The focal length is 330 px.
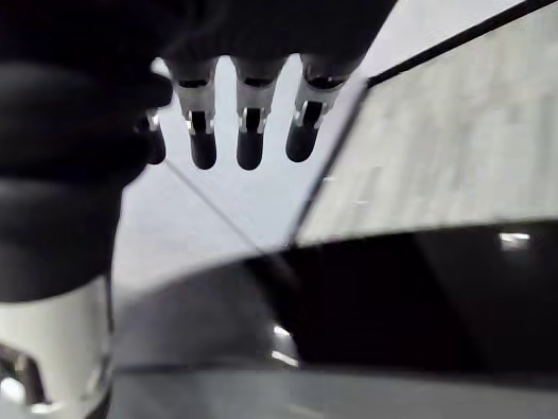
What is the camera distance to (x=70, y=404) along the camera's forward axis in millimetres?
77

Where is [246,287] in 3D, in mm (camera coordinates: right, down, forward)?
(-18, 44, 181)

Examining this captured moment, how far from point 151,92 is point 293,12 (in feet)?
0.12

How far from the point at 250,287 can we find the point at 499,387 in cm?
11.4

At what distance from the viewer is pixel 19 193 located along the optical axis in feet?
0.17

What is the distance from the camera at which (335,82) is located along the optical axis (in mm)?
135

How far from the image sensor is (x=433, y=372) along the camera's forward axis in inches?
5.29

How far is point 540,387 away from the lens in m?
0.12

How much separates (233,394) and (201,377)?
0.062ft

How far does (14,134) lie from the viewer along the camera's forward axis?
0.151ft

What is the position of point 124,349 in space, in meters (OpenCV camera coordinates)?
(-0.078, 0.071, 0.157)

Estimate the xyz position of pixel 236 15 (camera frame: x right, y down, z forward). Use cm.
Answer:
(-0.9, -3.9, 7.0)

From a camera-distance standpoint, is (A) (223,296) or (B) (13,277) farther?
(A) (223,296)

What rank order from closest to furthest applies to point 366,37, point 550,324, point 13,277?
1. point 13,277
2. point 366,37
3. point 550,324

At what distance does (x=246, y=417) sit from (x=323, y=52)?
169 mm

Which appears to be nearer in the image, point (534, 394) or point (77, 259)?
point (77, 259)

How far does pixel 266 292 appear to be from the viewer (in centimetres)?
17.9

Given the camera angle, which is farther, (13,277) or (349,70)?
(349,70)

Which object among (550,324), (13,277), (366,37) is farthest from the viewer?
(550,324)

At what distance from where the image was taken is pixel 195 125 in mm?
169

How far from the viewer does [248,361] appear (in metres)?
0.15

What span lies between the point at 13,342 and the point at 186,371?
0.10 metres

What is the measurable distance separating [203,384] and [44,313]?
4.69 inches
